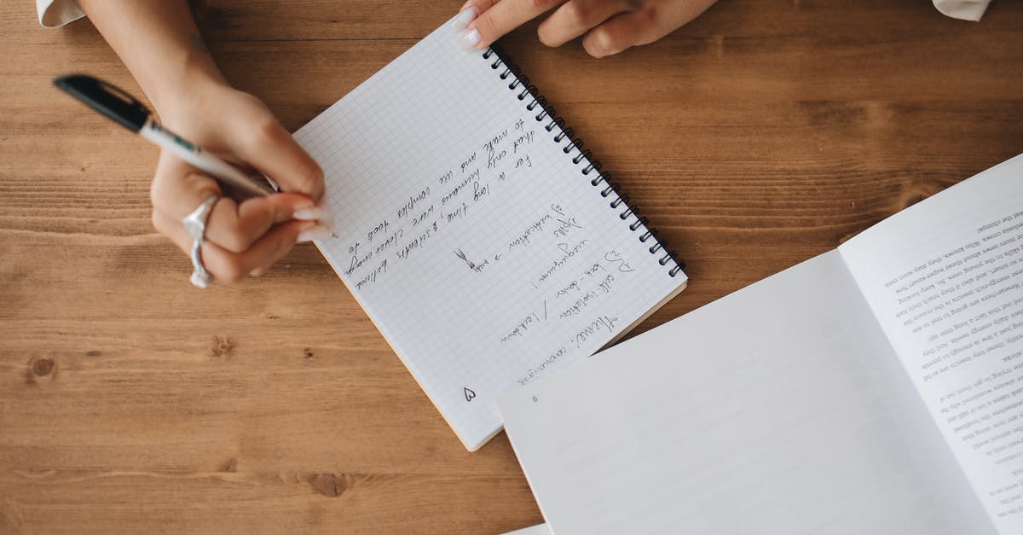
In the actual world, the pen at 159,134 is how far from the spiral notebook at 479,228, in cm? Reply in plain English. The real-world distance between the pen at 159,134 and the spiral notebook at 479,228 is approximately 14.4 centimeters.
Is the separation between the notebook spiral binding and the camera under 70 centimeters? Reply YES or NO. YES
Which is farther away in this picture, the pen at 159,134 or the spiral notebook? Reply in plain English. Looking at the pen at 159,134 and the spiral notebook, the one further back is the spiral notebook.
